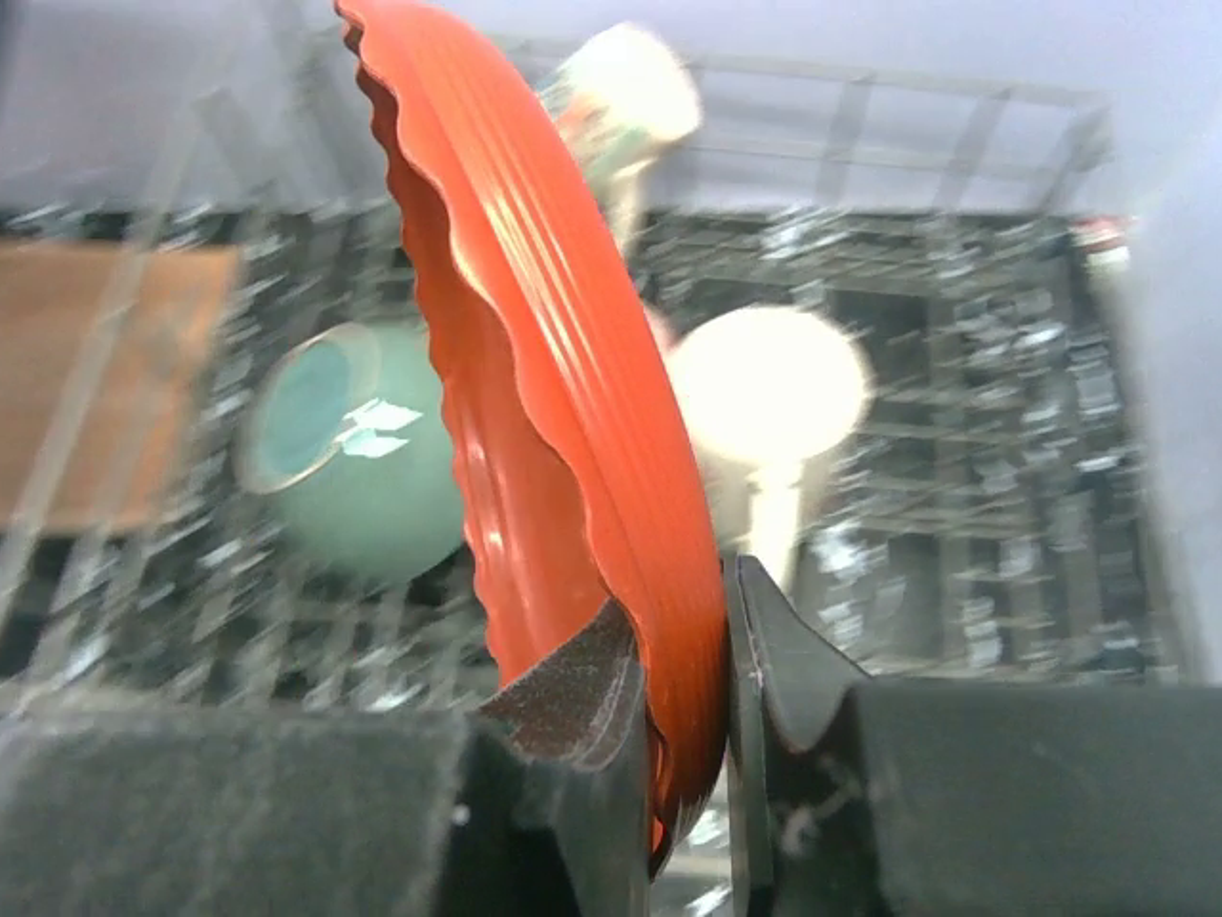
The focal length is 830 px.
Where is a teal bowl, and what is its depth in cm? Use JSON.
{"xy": [348, 440], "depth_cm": 40.5}
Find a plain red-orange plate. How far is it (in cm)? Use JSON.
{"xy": [577, 472], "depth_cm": 10.3}
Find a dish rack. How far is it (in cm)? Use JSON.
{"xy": [982, 562], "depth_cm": 56.1}
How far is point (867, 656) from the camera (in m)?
0.53
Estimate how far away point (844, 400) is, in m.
0.43
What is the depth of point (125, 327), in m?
0.59
